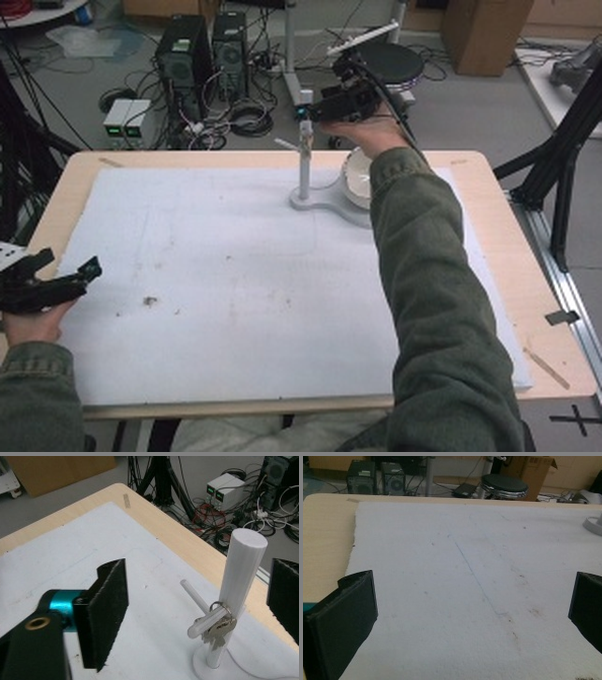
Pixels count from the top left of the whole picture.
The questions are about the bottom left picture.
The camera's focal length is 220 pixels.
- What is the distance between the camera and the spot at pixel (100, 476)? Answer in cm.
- 203.2 cm from the camera.
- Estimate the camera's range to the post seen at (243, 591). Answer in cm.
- Maybe 14.0 cm.
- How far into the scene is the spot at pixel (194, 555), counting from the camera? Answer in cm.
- It's roughly 44.4 cm from the lens.
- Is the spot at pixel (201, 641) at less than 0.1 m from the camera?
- no
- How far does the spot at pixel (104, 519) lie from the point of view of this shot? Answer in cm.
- About 54.8 cm from the camera.
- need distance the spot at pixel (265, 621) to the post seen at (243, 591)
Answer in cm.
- Best guess: 24.3 cm.
